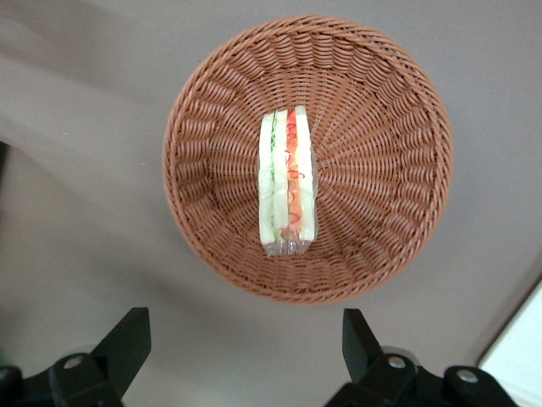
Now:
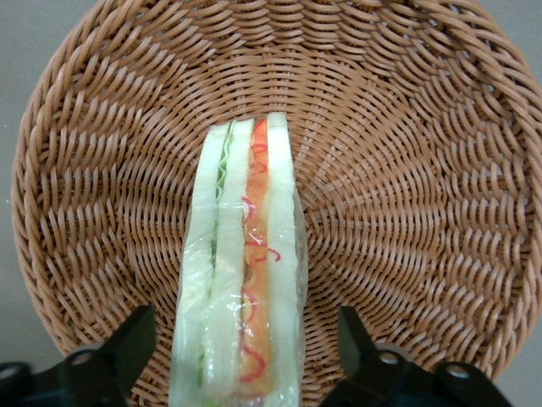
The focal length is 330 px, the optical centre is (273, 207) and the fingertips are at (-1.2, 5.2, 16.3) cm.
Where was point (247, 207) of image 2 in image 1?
[288, 154]
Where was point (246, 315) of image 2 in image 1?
[290, 199]
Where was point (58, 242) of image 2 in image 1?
[183, 181]
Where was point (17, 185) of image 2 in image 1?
[165, 150]
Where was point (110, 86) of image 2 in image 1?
[210, 95]
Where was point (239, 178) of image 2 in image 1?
[282, 141]
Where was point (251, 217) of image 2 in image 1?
[290, 159]
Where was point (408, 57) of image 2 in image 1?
[371, 72]
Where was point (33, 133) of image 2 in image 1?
[176, 122]
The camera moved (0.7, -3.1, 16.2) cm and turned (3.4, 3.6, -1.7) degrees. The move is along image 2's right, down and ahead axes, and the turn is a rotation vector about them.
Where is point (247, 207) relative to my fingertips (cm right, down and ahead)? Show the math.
Match in image 1: (288, 154)
Lens distortion: small
Without the rotation = (288, 154) rotated by (-3.4, -3.6, 1.7) degrees = (268, 174)
Disparity in y = 174 - 207 = -33 px
Pixels from centre = 174 - 207 = -33 px
Depth = (focal length * move down - pixels from centre * move ahead) / disparity = (330 * (-3.1) - (-33) * 16.2) / (-33) = (-1023 - (-534.6)) / (-33) = -488.4 / (-33) = 14.8 cm
Right of the camera = (x - centre x) * depth / focal length = (247 - 273) * 14.8 / 330 = -1.2 cm
Down from the camera = (y - centre y) * depth / focal length = (207 - 207) * 14.8 / 330 = 0.0 cm
Offset = (right, down, depth) - fingertips = (-1.2, 0.0, 14.8) - (-1.2, 5.2, 16.3) = (0.0, -5.2, -1.5) cm
Would the fingertips close on that exact spot? no
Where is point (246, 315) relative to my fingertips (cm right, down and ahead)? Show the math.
Match in image 1: (290, 199)
Lens distortion: small
Without the rotation = (290, 199) rotated by (-3.4, -3.6, 1.7) degrees = (269, 219)
Disparity in y = 219 - 315 = -96 px
Pixels from centre = 219 - 207 = 12 px
Depth = (focal length * move down - pixels from centre * move ahead) / disparity = (330 * (-3.1) - 12 * 16.2) / (-96) = (-1023 - 194.4) / (-96) = -1217.4 / (-96) = 12.7 cm
Right of the camera = (x - centre x) * depth / focal length = (246 - 273) * 12.7 / 330 = -1.0 cm
Down from the camera = (y - centre y) * depth / focal length = (315 - 207) * 12.7 / 330 = 4.2 cm
Offset = (right, down, depth) - fingertips = (-1.0, 4.2, 12.7) - (-1.2, 5.2, 16.3) = (0.2, -1.0, -3.6) cm
Would the fingertips close on that exact spot? maybe
